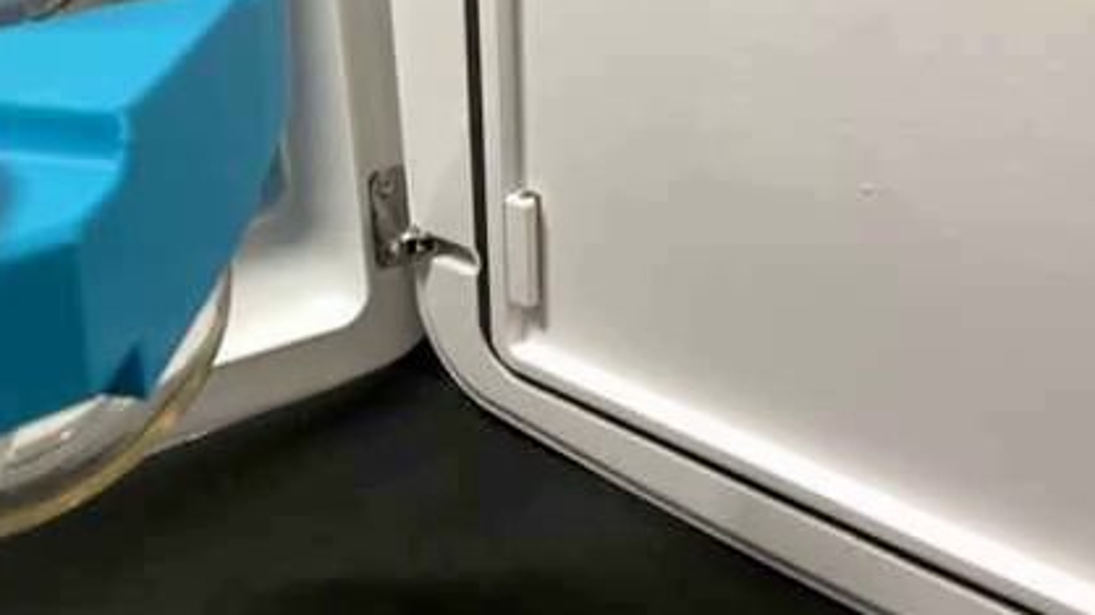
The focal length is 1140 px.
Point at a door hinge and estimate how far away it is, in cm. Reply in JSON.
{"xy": [399, 239], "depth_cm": 34.2}
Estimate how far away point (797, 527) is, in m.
0.281
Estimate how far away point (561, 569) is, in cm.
30.4
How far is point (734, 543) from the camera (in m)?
0.299
